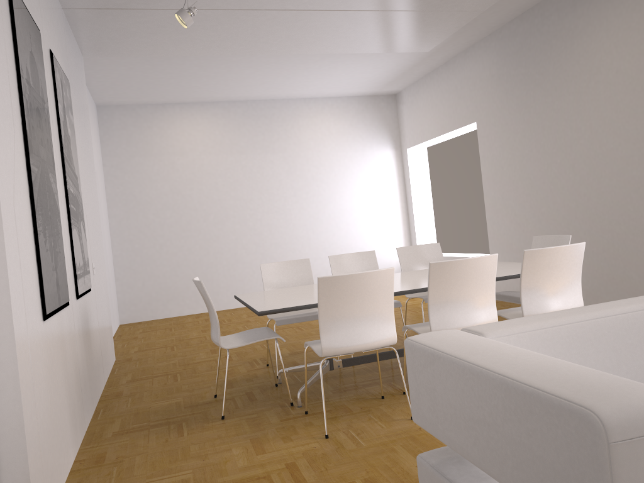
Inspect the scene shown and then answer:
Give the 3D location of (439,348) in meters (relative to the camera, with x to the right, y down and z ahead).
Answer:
(0.31, 0.32, 1.48)

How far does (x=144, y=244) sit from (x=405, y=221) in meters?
4.61

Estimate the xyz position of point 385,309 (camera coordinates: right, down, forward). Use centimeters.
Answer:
(38, 47, 332)

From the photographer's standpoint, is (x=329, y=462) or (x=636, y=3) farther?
(x=636, y=3)

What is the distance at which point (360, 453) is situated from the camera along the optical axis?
9.61 feet

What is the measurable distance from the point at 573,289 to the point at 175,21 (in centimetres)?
424

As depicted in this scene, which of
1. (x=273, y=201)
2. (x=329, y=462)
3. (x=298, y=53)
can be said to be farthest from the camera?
(x=273, y=201)

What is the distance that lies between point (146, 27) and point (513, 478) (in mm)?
5385

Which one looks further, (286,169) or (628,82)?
(286,169)

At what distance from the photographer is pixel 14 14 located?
2.87m

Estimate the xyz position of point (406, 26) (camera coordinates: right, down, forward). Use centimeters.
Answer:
(94, -226, 618)

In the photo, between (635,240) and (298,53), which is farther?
(298,53)

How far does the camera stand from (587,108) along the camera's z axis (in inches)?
230

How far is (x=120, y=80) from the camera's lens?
764 centimetres

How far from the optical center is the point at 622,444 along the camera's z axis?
3.02 feet

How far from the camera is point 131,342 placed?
7113 mm

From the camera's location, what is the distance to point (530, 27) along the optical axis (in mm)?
6560

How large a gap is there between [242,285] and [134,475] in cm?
651

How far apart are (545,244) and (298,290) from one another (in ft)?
7.24

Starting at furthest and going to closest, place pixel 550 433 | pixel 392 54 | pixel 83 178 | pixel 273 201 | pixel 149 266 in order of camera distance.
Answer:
pixel 273 201
pixel 149 266
pixel 392 54
pixel 83 178
pixel 550 433

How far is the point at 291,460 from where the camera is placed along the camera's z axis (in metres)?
2.93

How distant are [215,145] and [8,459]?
7.48m

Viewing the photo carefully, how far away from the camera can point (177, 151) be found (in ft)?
30.2
